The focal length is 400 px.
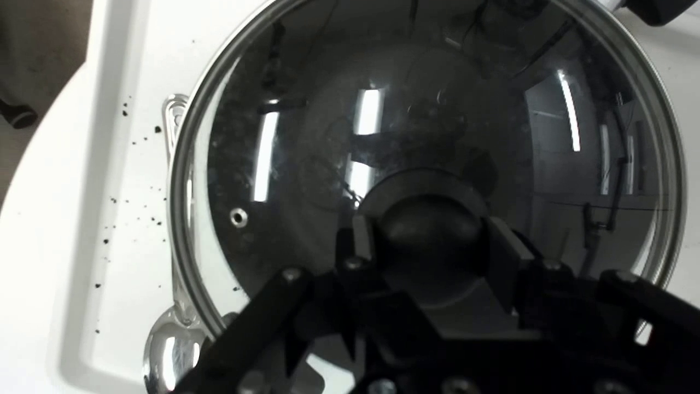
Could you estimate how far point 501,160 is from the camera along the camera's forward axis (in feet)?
0.699

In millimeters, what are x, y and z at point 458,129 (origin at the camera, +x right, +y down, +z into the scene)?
(57, -36, 210)

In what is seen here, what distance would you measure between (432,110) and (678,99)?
23.0cm

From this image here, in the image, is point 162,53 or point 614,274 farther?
point 162,53

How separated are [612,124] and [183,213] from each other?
23.5 centimetres

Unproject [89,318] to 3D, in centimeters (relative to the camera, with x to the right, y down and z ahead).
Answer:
(-25.5, 11.8, 39.3)

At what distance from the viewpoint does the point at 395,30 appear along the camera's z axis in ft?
0.689

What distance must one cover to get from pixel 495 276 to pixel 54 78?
1.459m

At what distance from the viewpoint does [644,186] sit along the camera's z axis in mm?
206

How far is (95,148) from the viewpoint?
1.144 ft

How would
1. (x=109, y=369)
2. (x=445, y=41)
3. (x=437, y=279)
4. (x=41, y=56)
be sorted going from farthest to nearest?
(x=41, y=56)
(x=109, y=369)
(x=445, y=41)
(x=437, y=279)

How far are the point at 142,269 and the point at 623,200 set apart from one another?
0.384 metres

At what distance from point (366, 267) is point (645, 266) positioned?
0.169m

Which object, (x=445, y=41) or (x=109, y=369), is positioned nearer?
(x=445, y=41)

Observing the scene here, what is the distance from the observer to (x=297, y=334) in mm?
112

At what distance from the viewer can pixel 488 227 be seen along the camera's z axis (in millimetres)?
160

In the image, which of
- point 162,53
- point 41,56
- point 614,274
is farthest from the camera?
point 41,56

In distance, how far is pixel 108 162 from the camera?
0.361 meters

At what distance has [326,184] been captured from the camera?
8.53 inches

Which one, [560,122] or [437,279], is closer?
[437,279]

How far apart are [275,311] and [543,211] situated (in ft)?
0.555

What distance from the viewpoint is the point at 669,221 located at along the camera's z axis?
20.1 cm

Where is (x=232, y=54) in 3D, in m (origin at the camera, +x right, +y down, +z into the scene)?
(-0.062, -0.076, 0.212)
